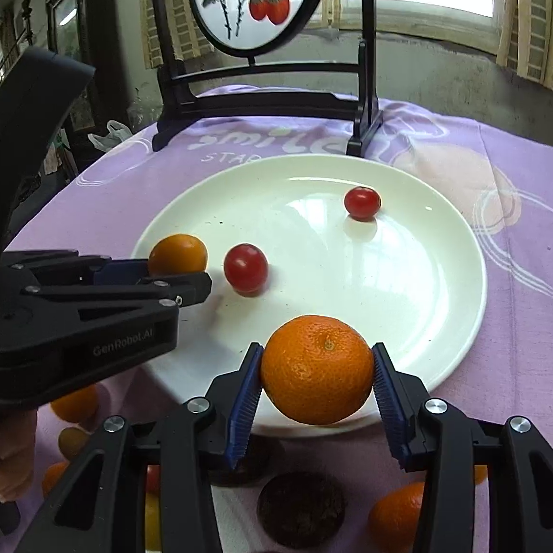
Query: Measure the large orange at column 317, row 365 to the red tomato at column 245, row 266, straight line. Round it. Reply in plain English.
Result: Somewhere around 10 centimeters.
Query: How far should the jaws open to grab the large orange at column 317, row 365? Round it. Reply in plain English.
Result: My estimate is 4 centimeters.
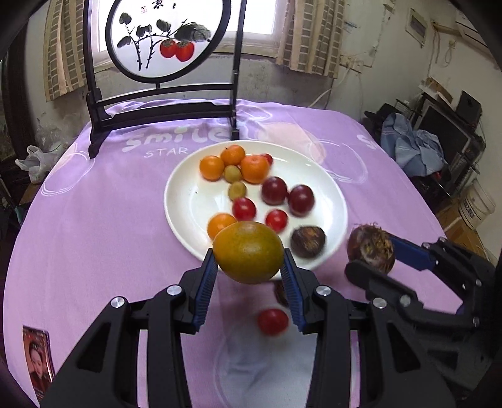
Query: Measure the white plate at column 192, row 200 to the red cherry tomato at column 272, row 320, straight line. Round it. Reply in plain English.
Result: Somewhere around 19 centimeters.
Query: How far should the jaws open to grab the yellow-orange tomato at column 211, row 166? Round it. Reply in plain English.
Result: My estimate is 4 centimeters.
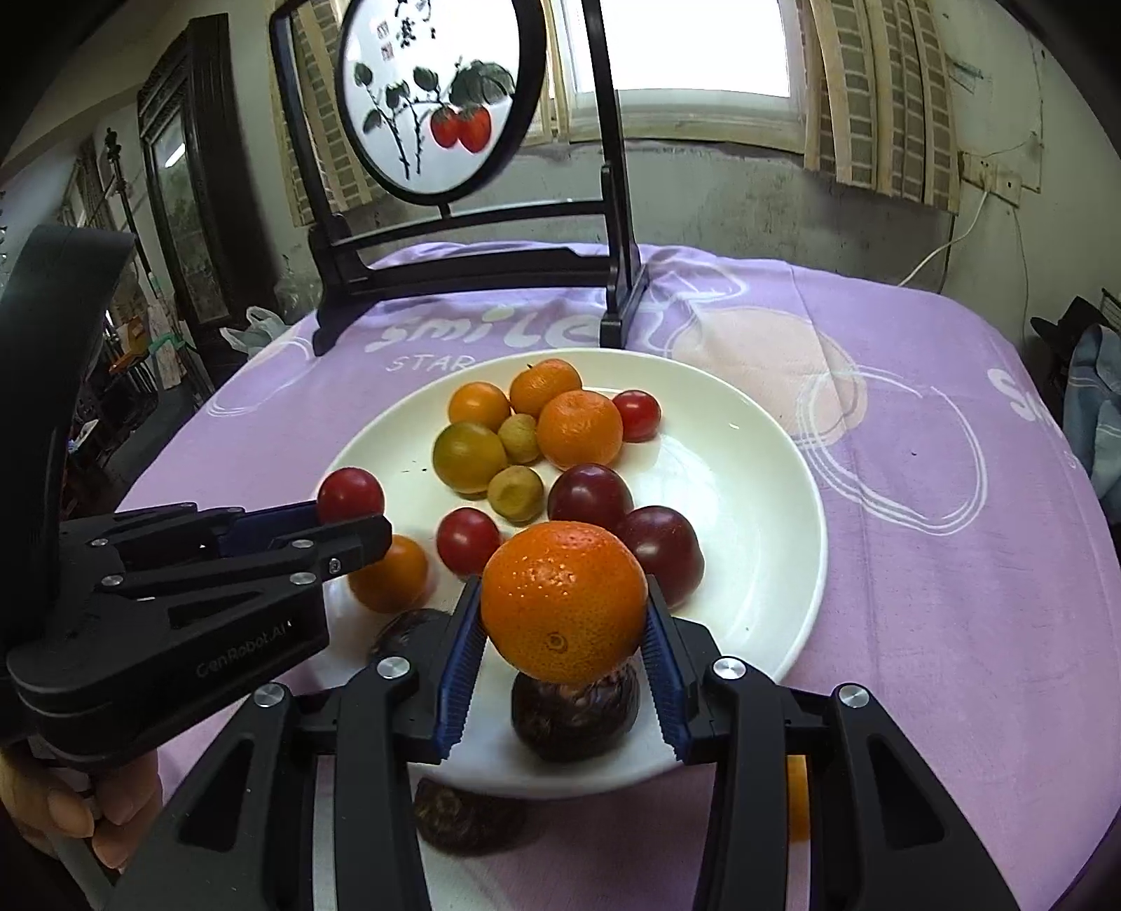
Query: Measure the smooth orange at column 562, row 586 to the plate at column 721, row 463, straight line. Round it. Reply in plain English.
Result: Somewhere around 16 centimeters.
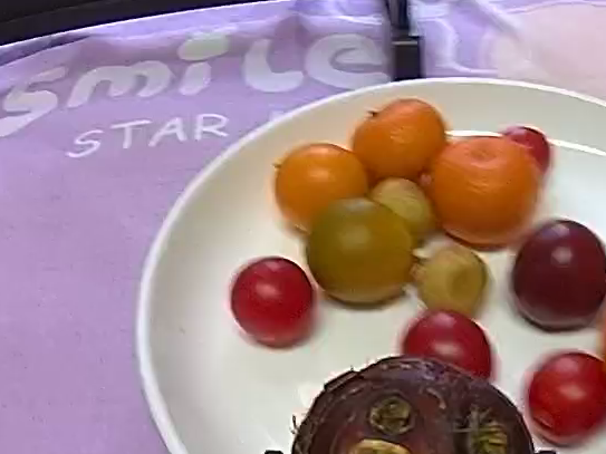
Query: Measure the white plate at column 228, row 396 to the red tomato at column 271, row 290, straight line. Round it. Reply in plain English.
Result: Somewhere around 4 centimeters.
